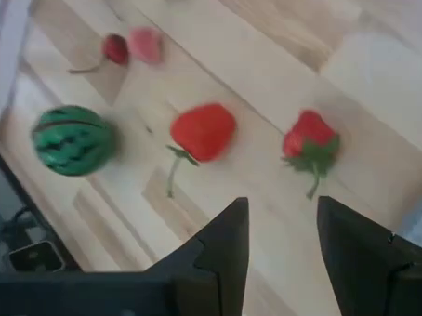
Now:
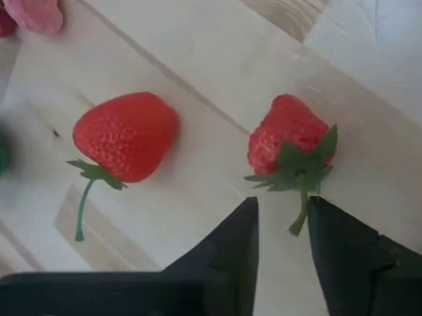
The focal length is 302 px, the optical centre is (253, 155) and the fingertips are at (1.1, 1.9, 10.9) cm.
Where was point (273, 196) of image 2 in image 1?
[297, 173]
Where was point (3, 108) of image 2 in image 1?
[113, 111]
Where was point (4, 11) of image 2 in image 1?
[126, 48]
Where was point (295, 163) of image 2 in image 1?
[312, 155]
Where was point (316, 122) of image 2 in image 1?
[327, 129]
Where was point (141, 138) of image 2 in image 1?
[211, 134]
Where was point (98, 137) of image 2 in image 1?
[185, 131]
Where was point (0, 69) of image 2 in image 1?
[114, 85]
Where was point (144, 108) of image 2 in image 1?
[214, 115]
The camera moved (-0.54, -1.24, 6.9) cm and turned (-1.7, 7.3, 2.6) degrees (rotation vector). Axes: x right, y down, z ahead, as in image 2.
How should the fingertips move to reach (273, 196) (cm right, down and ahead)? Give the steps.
Match in image 1: (297, 173)
Lens distortion: small
Corrected for the turn = (297, 173) rotated by (1.7, -7.3, -2.6) degrees = (259, 163)
Shift in y = 163 − 196 = -33 px
Pixels from centre = 163 − 155 = 8 px
Depth = (focal length × move down − pixels from centre × move ahead) ÷ shift = (302 × (-1.24) − 8 × 6.9) ÷ (-33) = (-374.48 − 55.2) ÷ (-33) = -429.68 ÷ (-33) = 13.0 cm
Right of the camera = (x − centre x) × depth ÷ focal length = (273 − 253) × 13.0 ÷ 302 = 0.9 cm
Down from the camera = (y − centre y) × depth ÷ focal length = (196 − 155) × 13.0 ÷ 302 = 1.8 cm
From the fingertips = (right, down, depth) − fingertips = (0.9, 1.8, 13.0) − (1.1, 1.9, 10.9) = (-0.2, -0.1, 2.1) cm
Between the fingers? no
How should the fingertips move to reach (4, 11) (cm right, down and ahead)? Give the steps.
Match in image 1: (126, 48)
Lens distortion: small
Corrected for the turn = (126, 48) rotated by (1.7, -7.3, -2.6) degrees = (71, 37)
Shift in x = 71 − 4 = 67 px
Pixels from centre = 71 − 253 = -182 px
Depth = (focal length × move right − pixels from centre × move ahead) ÷ shift = (302 × (-0.54) − (-182) × 6.9) ÷ 67 = (-163.08 − (-1255.8)) ÷ 67 = 1092.72 ÷ 67 = 16.3 cm
Right of the camera ≈ -13.7 cm
Down from the camera ≈ -8.0 cm
From the fingertips = (right, down, depth) − fingertips = (-13.7, -8.0, 16.3) − (1.1, 1.9, 10.9) = (-14.8, -9.9, 5.4) cm
Between the fingers? no
